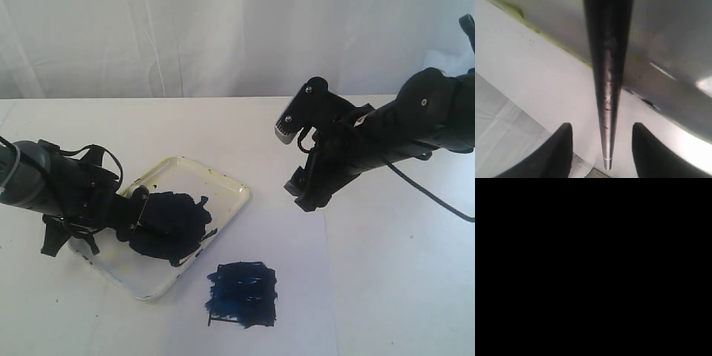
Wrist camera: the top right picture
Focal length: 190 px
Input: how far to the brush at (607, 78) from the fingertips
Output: roughly 0.049 meters
